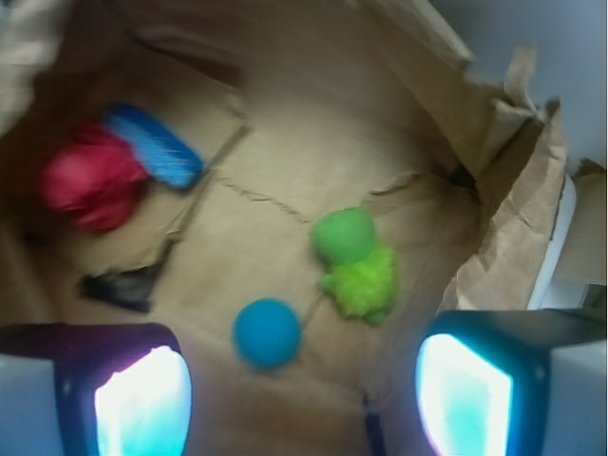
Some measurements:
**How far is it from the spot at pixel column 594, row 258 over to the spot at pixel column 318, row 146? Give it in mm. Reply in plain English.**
Straight line: 187 millimetres.

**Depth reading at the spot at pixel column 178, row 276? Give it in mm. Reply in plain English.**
The depth is 207 millimetres.

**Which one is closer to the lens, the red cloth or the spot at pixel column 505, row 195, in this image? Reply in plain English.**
That would be the spot at pixel column 505, row 195.

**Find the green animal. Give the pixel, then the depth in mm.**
column 353, row 262, 174 millimetres

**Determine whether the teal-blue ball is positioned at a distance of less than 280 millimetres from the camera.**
Yes

